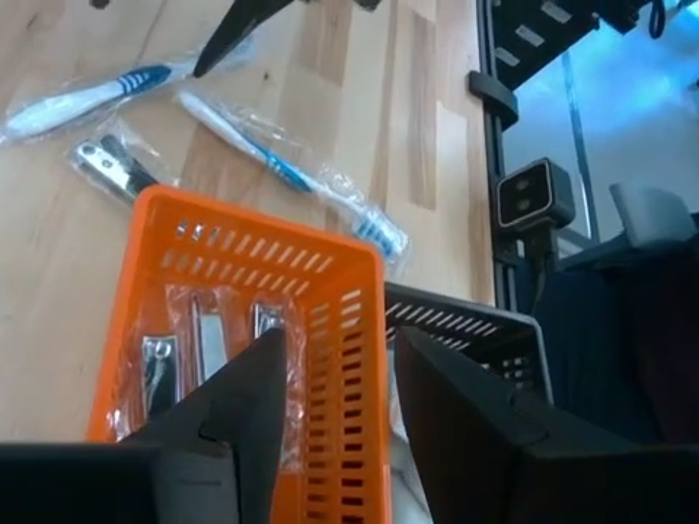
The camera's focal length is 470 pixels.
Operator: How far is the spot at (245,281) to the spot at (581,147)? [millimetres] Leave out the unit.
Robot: 2784
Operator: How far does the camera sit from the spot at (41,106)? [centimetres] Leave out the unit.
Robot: 22.5
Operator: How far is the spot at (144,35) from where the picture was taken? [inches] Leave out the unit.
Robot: 10.9
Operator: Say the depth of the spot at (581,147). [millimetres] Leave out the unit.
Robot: 2630
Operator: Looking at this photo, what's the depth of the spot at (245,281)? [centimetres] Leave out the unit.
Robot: 23.8
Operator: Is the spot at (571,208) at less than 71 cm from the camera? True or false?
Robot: True.
